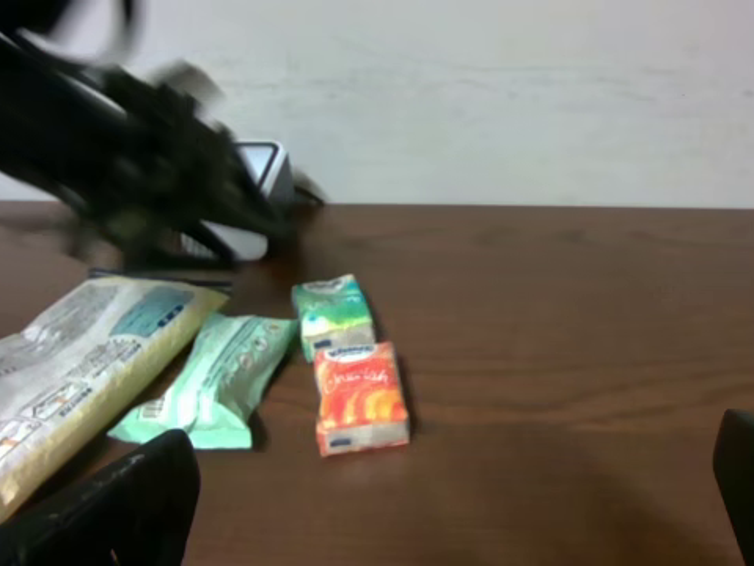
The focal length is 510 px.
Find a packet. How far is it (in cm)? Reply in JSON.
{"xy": [362, 423], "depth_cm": 28.7}
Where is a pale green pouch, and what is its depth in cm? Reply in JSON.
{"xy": [212, 398], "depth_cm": 29.2}
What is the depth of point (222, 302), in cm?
40.5
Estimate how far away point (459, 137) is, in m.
0.57
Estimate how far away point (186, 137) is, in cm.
27.1
